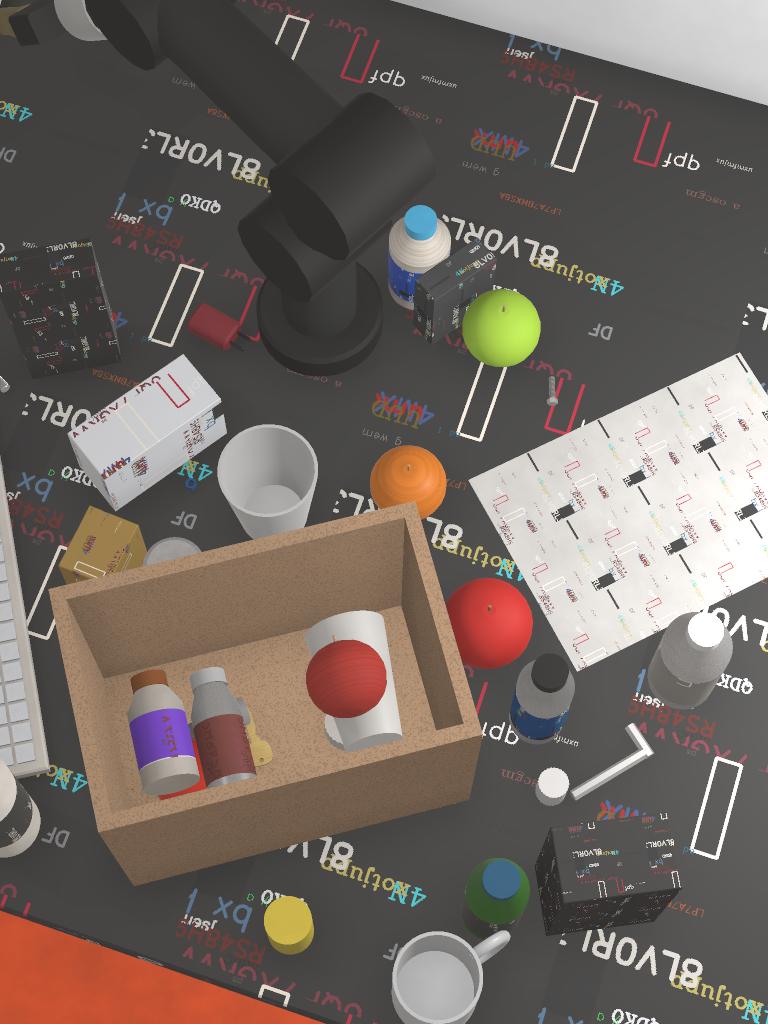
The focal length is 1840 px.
What distance separates the surface at (199, 444) from the camera?
[a] 1.72 m [b] 1.10 m
a
How distant is the surface at (199, 444) from the bottle at (541, 699)?
[a] 0.42 m [b] 0.65 m
a
Quick one: depth of the charger at (215, 327)?
[a] 1.76 m [b] 3.35 m
a
Tell me the distance from the camera to the bottle at (541, 699).
[a] 3.02 m [b] 1.53 m
b
